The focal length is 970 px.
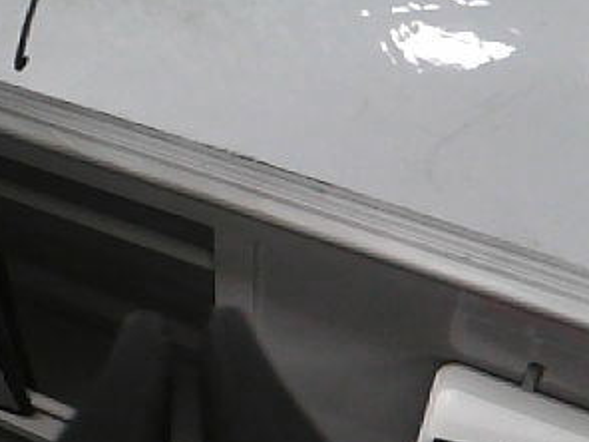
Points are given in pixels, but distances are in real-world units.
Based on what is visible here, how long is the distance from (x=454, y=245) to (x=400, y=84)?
5.7 cm

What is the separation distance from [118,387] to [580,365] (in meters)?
0.373

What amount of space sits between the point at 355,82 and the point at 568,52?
68 millimetres

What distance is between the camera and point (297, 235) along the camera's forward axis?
1.156ft

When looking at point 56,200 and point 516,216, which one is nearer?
point 516,216

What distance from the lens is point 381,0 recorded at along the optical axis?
1.080 ft

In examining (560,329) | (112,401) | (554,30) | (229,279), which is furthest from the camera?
(229,279)

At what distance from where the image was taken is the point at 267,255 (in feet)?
1.468

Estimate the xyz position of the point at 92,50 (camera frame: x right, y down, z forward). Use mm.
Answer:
(-76, -64, 357)

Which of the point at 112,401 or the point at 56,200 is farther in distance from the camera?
the point at 56,200

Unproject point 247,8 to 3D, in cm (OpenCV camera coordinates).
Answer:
(-1.6, -7.5, 34.0)

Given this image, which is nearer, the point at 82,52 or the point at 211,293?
the point at 82,52

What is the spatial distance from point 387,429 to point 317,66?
262 mm

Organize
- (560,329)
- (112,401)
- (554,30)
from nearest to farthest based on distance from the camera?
(112,401)
(554,30)
(560,329)

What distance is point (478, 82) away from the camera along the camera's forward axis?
0.328 m

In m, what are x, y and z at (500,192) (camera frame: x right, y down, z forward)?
(0.068, -0.010, 0.334)

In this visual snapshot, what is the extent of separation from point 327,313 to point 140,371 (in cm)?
37.9

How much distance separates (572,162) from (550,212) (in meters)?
0.018

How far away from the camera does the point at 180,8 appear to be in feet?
1.135

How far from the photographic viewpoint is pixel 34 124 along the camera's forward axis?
1.199 feet

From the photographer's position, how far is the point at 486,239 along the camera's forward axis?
33.8 centimetres

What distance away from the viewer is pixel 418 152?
338mm

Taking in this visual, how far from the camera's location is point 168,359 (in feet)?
0.328
